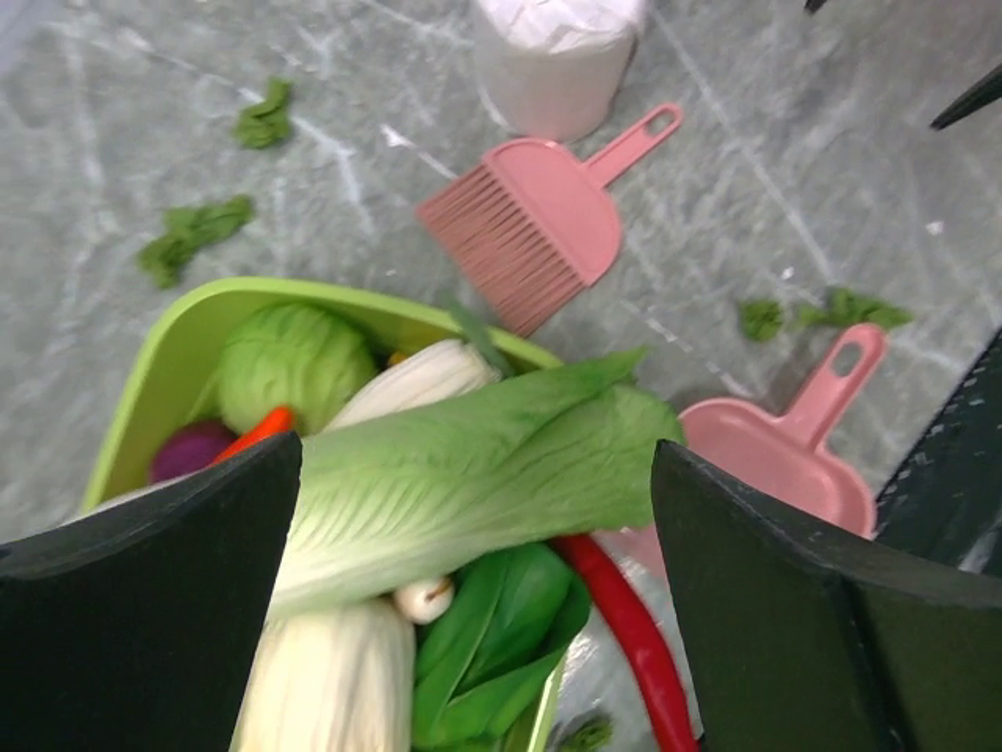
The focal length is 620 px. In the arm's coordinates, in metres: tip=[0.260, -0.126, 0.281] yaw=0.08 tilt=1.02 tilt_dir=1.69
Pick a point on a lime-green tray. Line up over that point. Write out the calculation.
Lime-green tray: at (176, 361)
Going straight down, the gripper lands at: (504, 459)
Offset right in the picture ≈ -0.206 m
Offset up in the picture ≈ 0.058 m
Picture right, in the arm's axes = (cos(yaw), sin(yaw)) = (cos(0.08), sin(0.08)) = (0.997, 0.080)
Picture up, in the arm's axes = (-sin(yaw), cos(yaw)) = (-0.080, 0.997)
Move = offset right × picture right + offset up × picture up = -0.206 × (0.997, 0.080) + 0.058 × (-0.080, 0.997) = (-0.210, 0.041) m
New position = tip + move = (0.260, -0.126) + (-0.210, 0.041) = (0.050, -0.085) m
Distance to move = √((-0.210)² + 0.041²) = 0.214 m
Already lined up (within 0.02 m)? 0.214 ≥ 0.02, so no
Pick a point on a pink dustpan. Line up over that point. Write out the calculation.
Pink dustpan: at (777, 453)
Going straight down, the gripper lands at: (504, 459)
Offset right in the picture ≈ 0.173 m
Offset up in the picture ≈ 0.008 m
Picture right, in the arm's axes = (cos(yaw), sin(yaw)) = (cos(0.08), sin(0.08)) = (0.997, 0.080)
Picture up, in the arm's axes = (-sin(yaw), cos(yaw)) = (-0.080, 0.997)
Move = offset right × picture right + offset up × picture up = 0.173 × (0.997, 0.080) + 0.008 × (-0.080, 0.997) = (0.172, 0.022) m
New position = tip + move = (0.260, -0.126) + (0.172, 0.022) = (0.432, -0.104) m
Distance to move = √(0.172² + 0.022²) = 0.173 m
Already lined up (within 0.02 m)? 0.173 ≥ 0.02, so no
